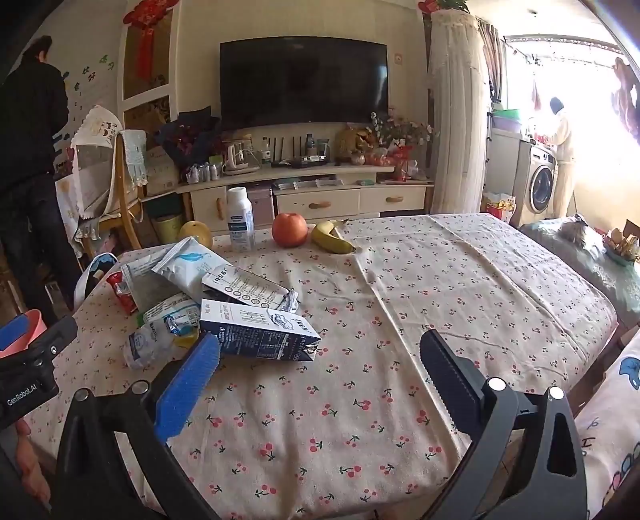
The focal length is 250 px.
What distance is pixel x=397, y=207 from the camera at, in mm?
Around 1702 millimeters.
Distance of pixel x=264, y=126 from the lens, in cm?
Approximately 150.5 centimeters.
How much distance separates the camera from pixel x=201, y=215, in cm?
Approximately 143.3 centimeters.
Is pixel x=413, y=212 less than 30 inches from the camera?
no
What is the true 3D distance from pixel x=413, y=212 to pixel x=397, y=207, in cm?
The distance is about 18.5 centimeters.
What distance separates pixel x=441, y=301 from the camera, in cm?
Roughly 35.6 centimeters from the viewpoint.
